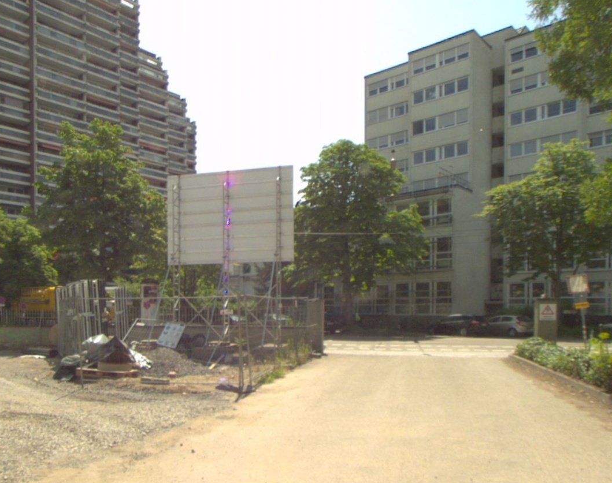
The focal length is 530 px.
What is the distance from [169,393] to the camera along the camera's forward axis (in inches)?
393

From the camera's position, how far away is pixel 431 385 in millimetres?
11848

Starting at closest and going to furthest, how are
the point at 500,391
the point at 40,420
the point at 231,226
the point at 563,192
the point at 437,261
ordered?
the point at 40,420 < the point at 500,391 < the point at 231,226 < the point at 563,192 < the point at 437,261

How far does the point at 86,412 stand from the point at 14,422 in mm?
1267

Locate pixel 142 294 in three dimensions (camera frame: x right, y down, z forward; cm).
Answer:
(-1541, 480, 4715)

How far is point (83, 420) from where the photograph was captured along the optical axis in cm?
779

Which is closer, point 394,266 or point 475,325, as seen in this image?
point 475,325

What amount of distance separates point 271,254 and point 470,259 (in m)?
31.6

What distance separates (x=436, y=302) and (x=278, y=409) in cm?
3871

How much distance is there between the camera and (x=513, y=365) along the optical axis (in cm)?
1578

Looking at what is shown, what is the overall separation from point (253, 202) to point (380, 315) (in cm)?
2881

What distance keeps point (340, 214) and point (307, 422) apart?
29125 millimetres

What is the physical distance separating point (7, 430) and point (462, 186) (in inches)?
1712

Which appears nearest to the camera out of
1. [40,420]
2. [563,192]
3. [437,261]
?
[40,420]

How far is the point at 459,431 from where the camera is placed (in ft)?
24.2

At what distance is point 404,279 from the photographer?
47.8m

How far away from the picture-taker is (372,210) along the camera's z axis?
36.7m

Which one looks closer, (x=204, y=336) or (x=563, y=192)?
(x=204, y=336)

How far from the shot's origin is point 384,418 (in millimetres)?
8318

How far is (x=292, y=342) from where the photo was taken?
19103 millimetres

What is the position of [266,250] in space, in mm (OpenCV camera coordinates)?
(-1585, 353, 19604)

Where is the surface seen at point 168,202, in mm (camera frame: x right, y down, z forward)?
(-5507, -1505, 20561)

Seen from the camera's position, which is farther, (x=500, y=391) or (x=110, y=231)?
(x=110, y=231)
